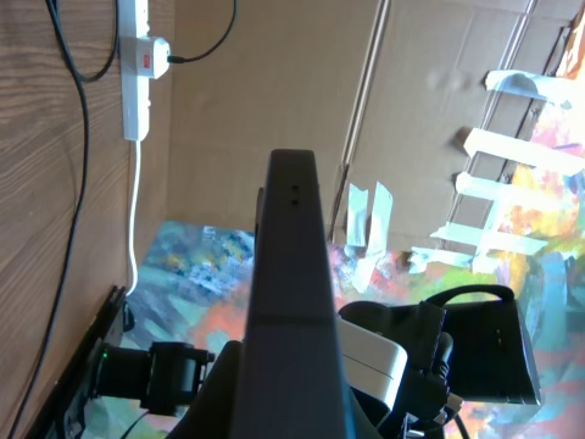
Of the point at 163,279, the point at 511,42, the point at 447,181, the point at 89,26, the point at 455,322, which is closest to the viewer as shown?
the point at 455,322

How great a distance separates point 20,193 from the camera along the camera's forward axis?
31.7 centimetres

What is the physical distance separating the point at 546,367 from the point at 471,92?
997 millimetres

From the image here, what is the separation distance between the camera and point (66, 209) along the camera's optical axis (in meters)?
0.413

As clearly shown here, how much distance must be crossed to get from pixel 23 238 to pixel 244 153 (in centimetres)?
67.2

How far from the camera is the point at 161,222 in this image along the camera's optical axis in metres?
0.981

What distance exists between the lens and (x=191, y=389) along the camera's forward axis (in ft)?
1.554

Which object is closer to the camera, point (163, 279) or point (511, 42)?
point (511, 42)

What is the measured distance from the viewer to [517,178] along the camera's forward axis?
1068 millimetres

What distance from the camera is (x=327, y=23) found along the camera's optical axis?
86.4cm

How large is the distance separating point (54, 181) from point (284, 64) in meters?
0.639

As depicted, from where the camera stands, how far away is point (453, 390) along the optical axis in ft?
0.228

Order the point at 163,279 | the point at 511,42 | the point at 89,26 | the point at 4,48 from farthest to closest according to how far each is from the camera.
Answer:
the point at 163,279 → the point at 511,42 → the point at 89,26 → the point at 4,48

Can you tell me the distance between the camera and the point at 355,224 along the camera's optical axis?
1.084 meters

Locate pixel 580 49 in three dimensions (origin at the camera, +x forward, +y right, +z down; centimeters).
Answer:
(93.9, 64.3, -38.1)

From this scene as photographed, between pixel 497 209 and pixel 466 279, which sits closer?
pixel 497 209

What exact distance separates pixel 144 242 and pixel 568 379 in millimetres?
1466

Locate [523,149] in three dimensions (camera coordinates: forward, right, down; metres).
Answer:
(1.032, 0.572, -0.175)

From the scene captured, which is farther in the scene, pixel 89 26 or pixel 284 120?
pixel 284 120

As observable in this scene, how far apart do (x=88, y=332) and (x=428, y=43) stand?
88.3 centimetres

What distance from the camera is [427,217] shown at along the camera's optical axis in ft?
3.594

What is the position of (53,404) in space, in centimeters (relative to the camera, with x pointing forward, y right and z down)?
(5.8, -3.7, 2.9)

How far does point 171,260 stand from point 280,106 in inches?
20.69
